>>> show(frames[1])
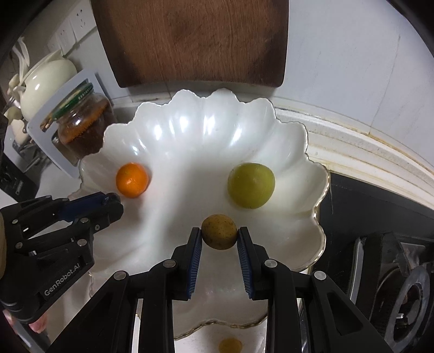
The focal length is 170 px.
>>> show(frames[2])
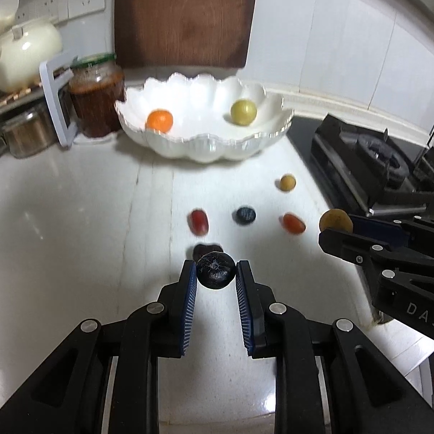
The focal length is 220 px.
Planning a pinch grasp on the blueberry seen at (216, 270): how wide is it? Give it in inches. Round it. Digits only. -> 1
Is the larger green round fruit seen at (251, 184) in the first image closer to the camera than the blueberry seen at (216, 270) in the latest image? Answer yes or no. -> no
